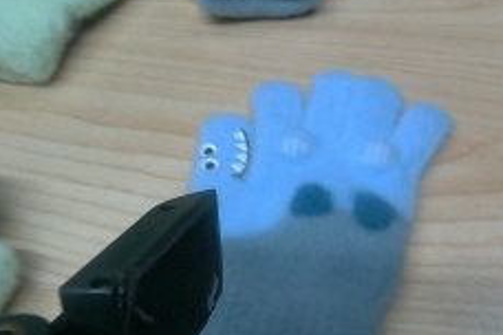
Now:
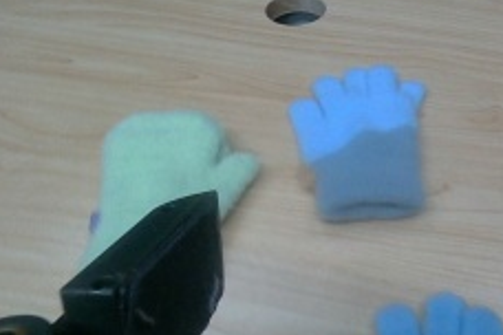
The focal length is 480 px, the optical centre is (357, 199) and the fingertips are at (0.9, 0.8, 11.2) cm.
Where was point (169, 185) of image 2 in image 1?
out of view
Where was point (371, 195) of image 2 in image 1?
out of view
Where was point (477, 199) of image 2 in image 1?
[386, 2]
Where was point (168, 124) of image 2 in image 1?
out of view
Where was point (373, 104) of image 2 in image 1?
out of view
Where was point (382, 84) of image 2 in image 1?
out of view
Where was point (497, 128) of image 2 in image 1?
out of view
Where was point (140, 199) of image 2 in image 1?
out of view
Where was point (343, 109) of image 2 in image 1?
out of view
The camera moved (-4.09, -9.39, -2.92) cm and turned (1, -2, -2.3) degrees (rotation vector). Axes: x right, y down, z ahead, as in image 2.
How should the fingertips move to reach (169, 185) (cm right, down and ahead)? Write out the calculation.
Match in image 1: out of view, so can't triangulate
Depth by eye ≈ 24.9 cm
Right of the camera = (x - centre x) · depth / focal length = (169 - 357) · 24.9 / 480 = -9.8 cm
Down from the camera = (y - centre y) · depth / focal length = (185 - 199) · 24.9 / 480 = -0.7 cm
From the fingertips = (right, down, depth) - fingertips = (-9.8, -0.7, 24.9) - (0.9, 0.8, 11.2) = (-10.7, -1.5, 13.7) cm
Between the fingers? no
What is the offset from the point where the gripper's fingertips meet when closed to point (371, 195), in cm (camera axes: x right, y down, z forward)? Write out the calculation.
Match in image 1: out of view, so can't triangulate
Depth by eye ≈ 24.7 cm
Right of the camera = (x - centre x) · depth / focal length = (371 - 357) · 24.7 / 480 = 0.7 cm
Down from the camera = (y - centre y) · depth / focal length = (195 - 199) · 24.7 / 480 = -0.2 cm
From the fingertips = (right, down, depth) - fingertips = (0.7, -0.2, 24.7) - (0.9, 0.8, 11.2) = (-0.2, -1.0, 13.5) cm
Between the fingers? no
